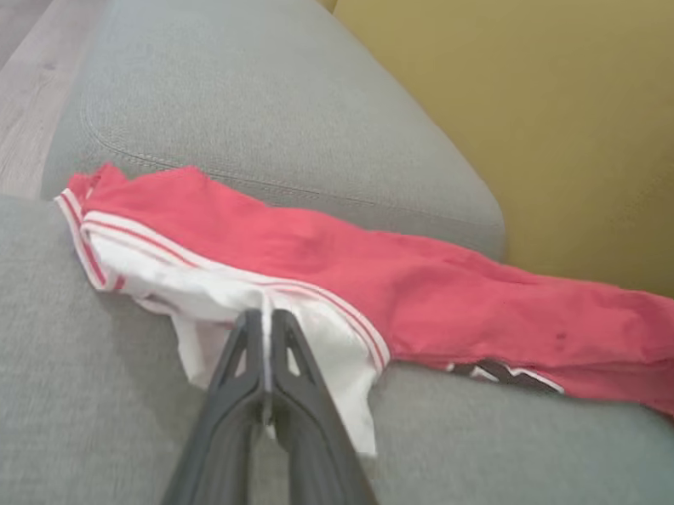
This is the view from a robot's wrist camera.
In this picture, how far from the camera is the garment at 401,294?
Approximately 0.244 metres.
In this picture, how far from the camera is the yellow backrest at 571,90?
Approximately 0.609 metres.
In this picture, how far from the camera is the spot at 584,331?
Approximately 0.273 metres.
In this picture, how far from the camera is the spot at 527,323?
Approximately 0.266 metres.
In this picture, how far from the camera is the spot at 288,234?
Approximately 0.220 metres.
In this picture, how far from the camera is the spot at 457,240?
Approximately 0.535 metres.
